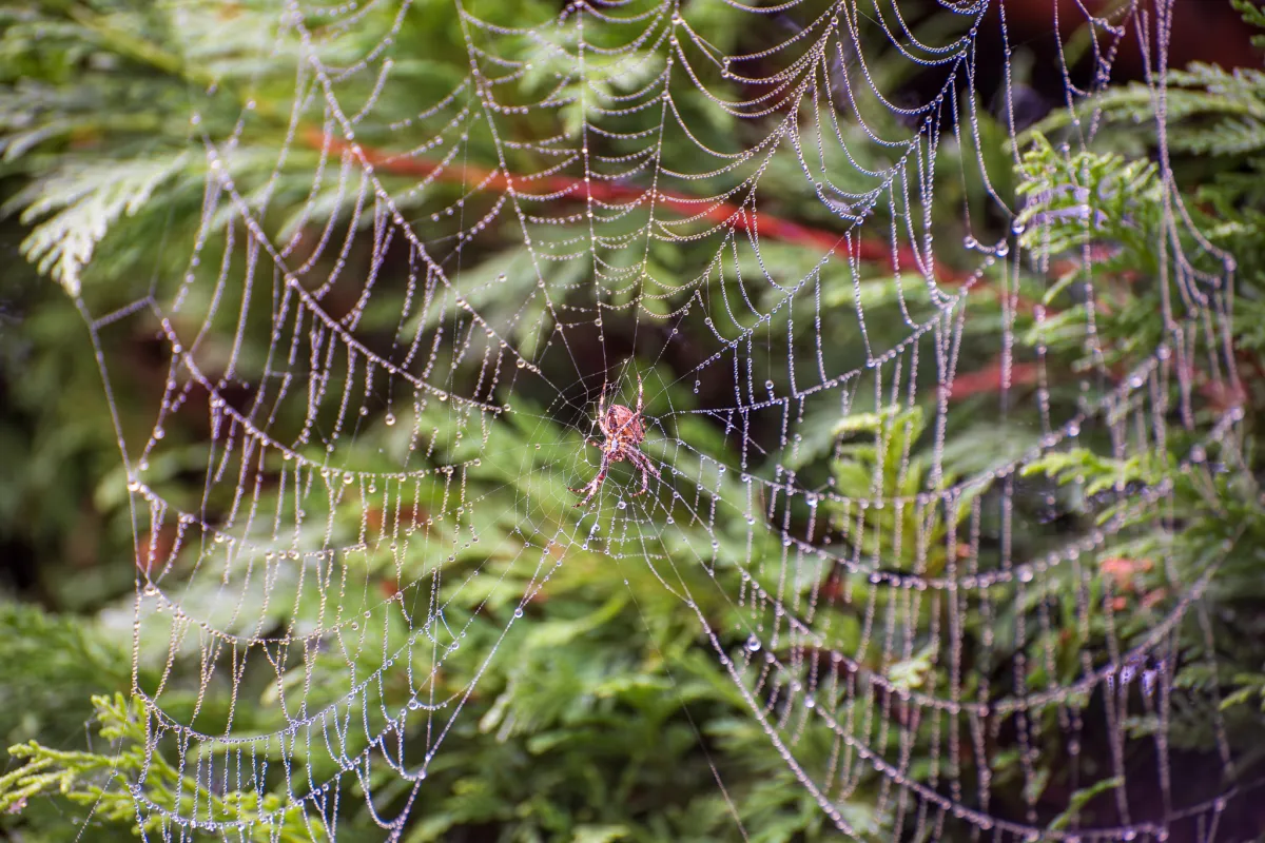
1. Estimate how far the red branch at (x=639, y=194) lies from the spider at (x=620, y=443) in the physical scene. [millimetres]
60
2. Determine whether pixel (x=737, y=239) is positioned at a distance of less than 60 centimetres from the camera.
yes
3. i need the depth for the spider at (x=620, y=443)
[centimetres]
30.1
